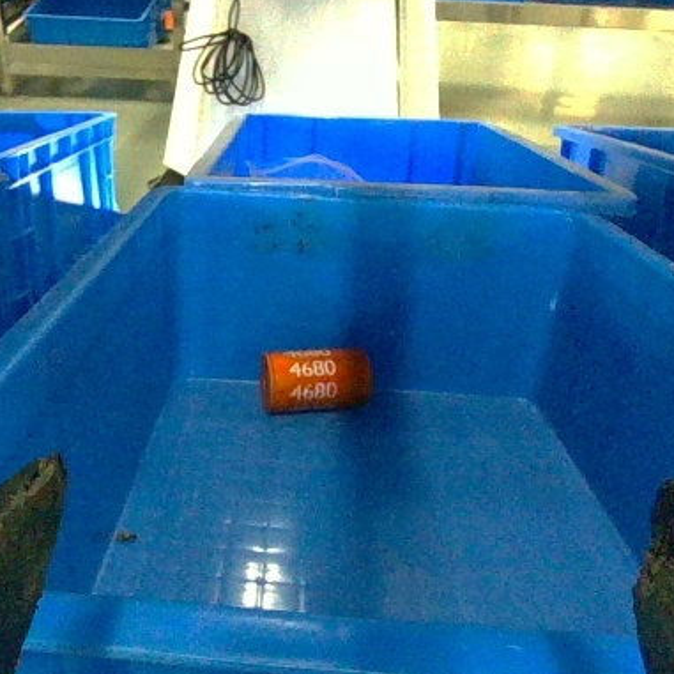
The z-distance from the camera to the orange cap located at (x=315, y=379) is 52.6cm.
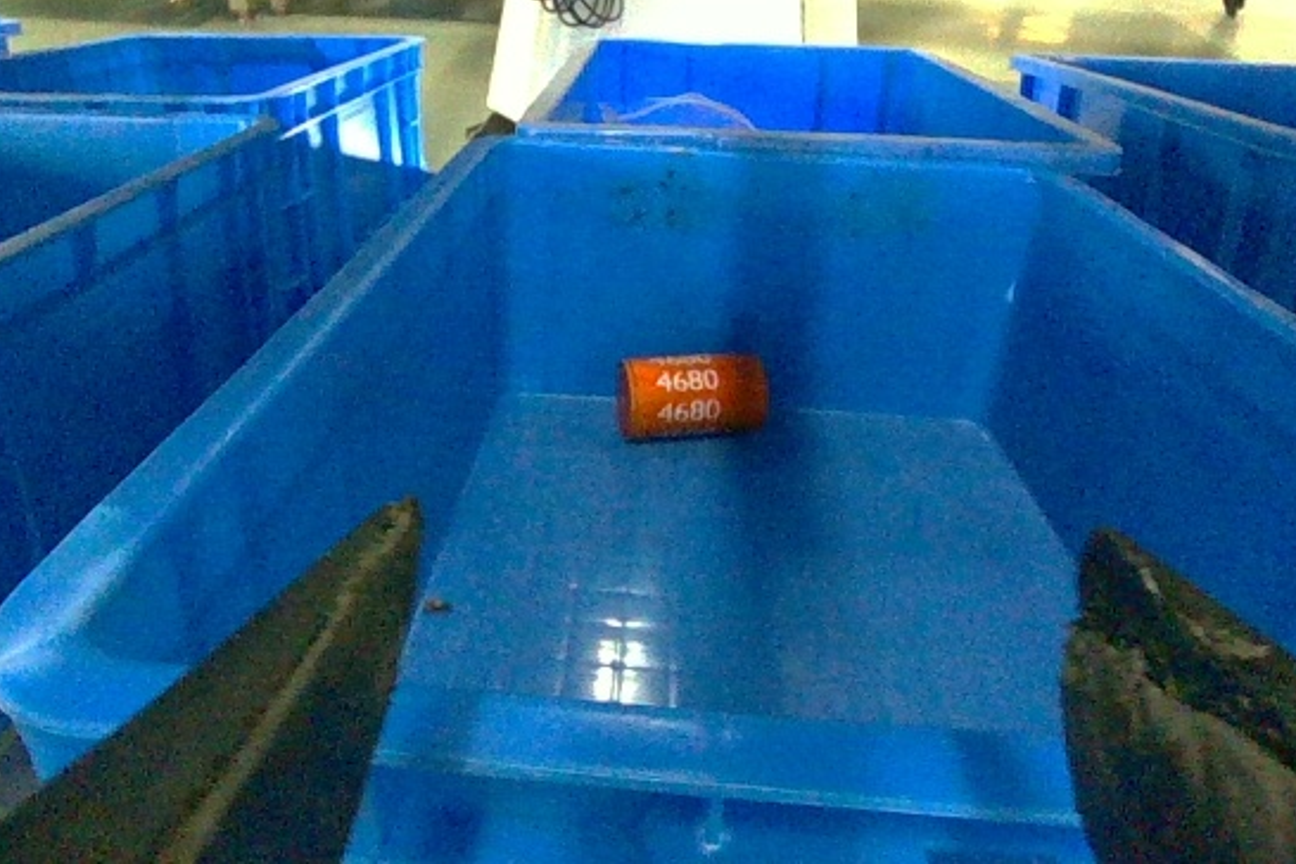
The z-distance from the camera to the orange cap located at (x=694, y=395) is 52.7cm.
